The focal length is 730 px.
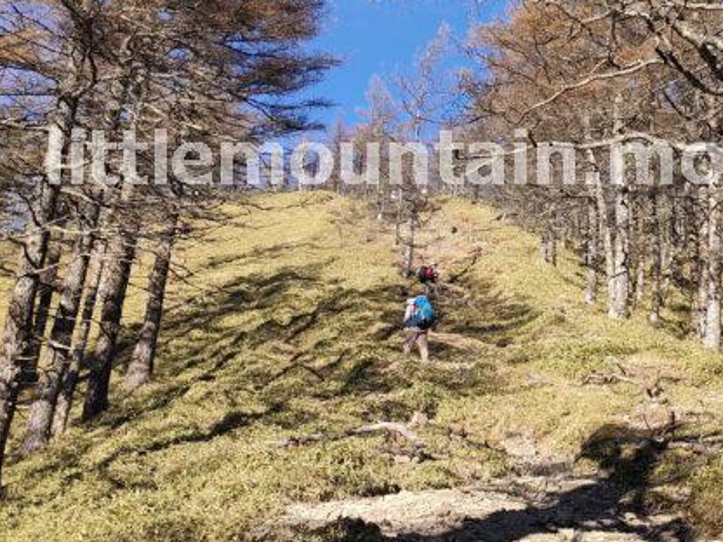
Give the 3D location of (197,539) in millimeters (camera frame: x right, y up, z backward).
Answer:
(-1458, -2483, -7668)

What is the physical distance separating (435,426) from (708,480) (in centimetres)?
535

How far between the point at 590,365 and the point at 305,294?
543 inches

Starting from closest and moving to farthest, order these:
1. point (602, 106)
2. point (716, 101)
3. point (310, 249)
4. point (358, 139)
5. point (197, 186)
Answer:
point (197, 186) < point (716, 101) < point (602, 106) < point (310, 249) < point (358, 139)

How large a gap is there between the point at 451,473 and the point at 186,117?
7.85 meters

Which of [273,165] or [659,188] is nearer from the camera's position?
[273,165]

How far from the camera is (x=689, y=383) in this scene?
12.0m

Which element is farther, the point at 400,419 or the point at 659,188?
the point at 659,188

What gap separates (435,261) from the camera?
3042cm

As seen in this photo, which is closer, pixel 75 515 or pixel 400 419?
pixel 75 515

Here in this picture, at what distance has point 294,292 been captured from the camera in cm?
2665

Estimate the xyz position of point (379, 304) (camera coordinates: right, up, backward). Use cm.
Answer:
(73, -100, -2385)

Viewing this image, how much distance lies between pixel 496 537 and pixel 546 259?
1003 inches

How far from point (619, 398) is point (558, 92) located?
563cm

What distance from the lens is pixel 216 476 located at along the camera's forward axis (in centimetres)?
1012

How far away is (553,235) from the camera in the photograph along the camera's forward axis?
33857mm

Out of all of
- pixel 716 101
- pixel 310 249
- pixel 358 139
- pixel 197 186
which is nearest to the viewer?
pixel 197 186

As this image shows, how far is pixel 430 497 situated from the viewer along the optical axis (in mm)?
8736

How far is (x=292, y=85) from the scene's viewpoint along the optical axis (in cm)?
1725

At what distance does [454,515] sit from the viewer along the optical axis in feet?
26.3

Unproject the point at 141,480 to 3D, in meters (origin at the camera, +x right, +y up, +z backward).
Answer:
(-2.85, -2.77, -11.07)

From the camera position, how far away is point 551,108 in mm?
19900

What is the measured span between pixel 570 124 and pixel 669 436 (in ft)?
45.0
